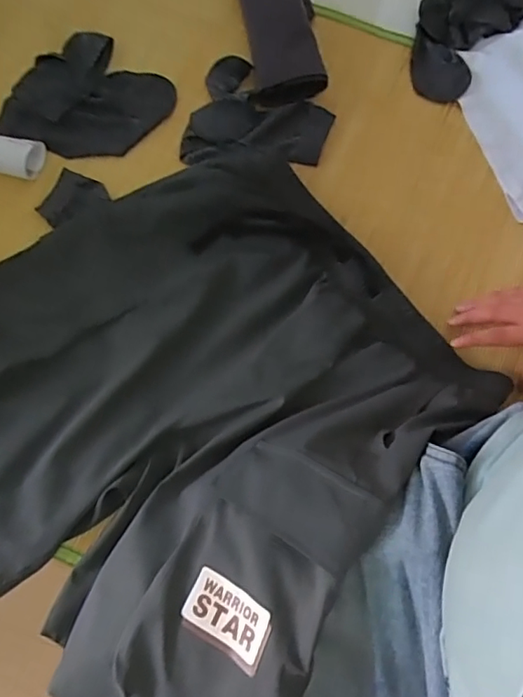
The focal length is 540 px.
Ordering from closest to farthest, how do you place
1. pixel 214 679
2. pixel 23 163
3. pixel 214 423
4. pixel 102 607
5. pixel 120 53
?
pixel 214 679 < pixel 102 607 < pixel 214 423 < pixel 23 163 < pixel 120 53

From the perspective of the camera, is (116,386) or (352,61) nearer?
(116,386)

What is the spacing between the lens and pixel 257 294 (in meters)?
0.61

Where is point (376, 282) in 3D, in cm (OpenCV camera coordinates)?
(13.0, -7.3, 60.8)

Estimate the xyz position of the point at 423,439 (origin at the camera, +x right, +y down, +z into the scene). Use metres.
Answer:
(0.140, 0.080, 0.470)

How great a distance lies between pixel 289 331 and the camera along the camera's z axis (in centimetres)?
57.6

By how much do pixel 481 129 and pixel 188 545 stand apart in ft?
1.96

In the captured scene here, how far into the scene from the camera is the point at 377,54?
708 millimetres

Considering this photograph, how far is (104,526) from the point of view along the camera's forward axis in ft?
1.82

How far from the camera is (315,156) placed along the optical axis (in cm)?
67.5

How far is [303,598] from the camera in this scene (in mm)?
409

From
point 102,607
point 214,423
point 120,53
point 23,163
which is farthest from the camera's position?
point 120,53

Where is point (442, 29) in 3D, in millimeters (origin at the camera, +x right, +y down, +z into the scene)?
(235, -415, 702)

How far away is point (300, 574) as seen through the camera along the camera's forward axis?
0.41 meters

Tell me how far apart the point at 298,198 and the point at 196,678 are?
0.49 m

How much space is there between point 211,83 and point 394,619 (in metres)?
0.64

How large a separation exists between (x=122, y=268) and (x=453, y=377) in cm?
39.0

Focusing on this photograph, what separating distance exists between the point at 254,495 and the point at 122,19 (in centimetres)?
63.6

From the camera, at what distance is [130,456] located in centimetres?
55.7

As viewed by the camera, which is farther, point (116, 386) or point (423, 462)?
point (116, 386)

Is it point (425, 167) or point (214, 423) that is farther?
point (425, 167)

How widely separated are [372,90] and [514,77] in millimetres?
182

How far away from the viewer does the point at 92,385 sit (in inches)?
23.23
